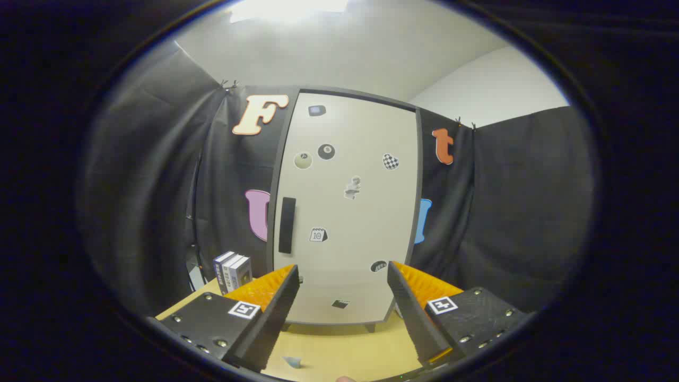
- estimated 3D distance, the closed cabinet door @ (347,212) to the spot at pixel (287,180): 17.5 cm
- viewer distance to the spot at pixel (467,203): 103.7 cm
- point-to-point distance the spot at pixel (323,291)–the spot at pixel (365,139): 49.4 cm
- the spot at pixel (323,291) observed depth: 42.6 cm
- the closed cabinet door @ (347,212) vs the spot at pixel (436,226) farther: The spot at pixel (436,226)
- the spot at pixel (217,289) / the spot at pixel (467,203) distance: 169.8 cm
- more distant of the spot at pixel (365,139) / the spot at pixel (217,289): The spot at pixel (217,289)
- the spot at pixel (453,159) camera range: 104.6 cm
